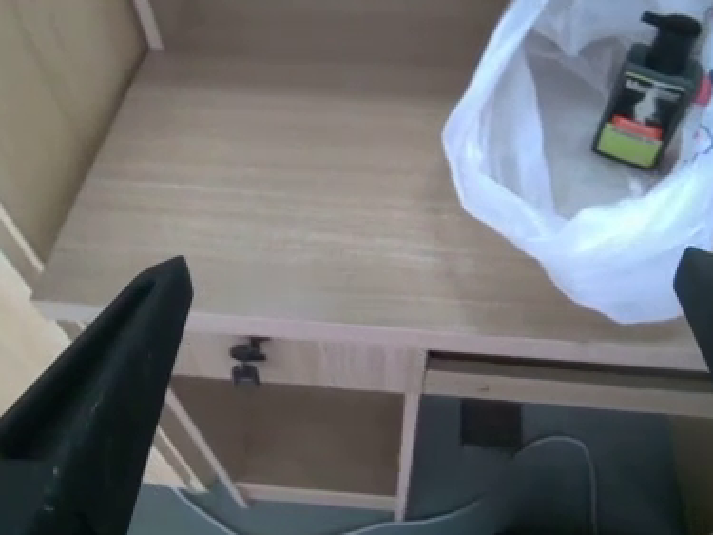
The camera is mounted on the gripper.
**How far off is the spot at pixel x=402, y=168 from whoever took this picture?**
0.582 m

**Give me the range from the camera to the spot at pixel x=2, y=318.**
0.618 m

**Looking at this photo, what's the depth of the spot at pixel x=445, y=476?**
1.107 m

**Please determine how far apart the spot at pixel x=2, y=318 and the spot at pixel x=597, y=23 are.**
0.641 m

